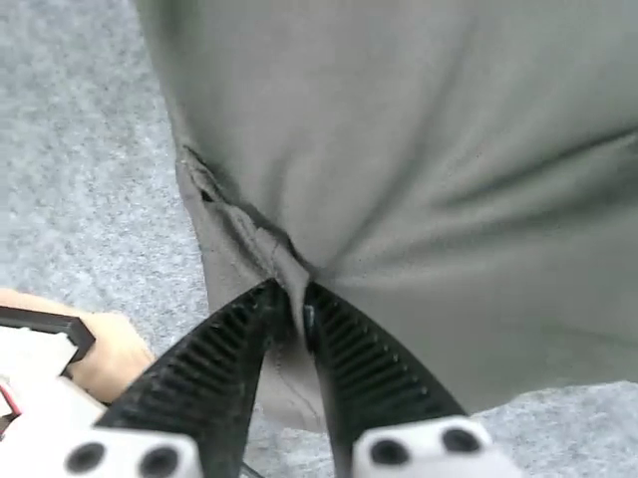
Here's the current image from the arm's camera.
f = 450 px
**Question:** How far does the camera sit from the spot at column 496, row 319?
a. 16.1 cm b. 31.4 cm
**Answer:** a

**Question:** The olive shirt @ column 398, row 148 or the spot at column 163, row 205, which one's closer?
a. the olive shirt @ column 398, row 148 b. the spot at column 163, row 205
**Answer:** a

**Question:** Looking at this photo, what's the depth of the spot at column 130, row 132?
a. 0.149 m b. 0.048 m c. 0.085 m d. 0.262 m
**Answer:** a

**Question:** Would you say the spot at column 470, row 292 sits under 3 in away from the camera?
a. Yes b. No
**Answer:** b

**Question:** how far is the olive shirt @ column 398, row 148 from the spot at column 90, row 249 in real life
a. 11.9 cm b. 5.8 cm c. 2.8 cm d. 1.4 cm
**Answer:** a

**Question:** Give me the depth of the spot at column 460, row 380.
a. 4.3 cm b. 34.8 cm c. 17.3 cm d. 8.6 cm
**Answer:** c

